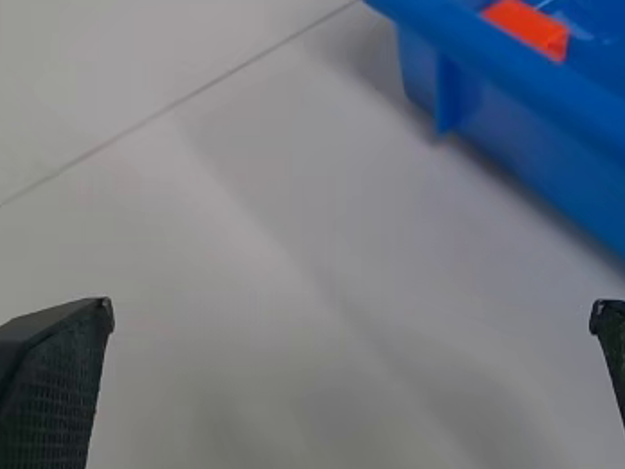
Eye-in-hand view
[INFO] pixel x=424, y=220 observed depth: 23.4 cm
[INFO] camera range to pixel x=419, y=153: 25.2 cm
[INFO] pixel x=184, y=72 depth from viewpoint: 30.2 cm
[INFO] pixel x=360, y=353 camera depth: 20.4 cm
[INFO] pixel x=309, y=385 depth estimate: 19.7 cm
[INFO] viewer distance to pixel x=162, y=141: 27.8 cm
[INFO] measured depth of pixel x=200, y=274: 23.2 cm
